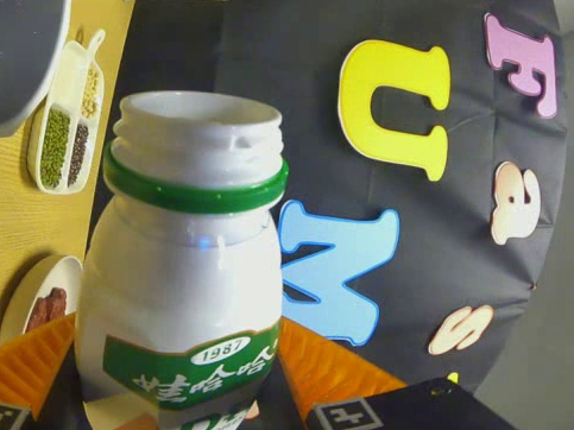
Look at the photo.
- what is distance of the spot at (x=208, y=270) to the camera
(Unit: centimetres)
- about 8.4 centimetres
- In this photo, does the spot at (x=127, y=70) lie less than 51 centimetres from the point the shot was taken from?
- nope
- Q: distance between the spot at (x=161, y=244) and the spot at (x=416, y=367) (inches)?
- about 42.9 inches
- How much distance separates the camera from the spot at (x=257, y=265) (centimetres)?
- about 9.3 centimetres
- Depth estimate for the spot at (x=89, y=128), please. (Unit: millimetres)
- about 394 millimetres
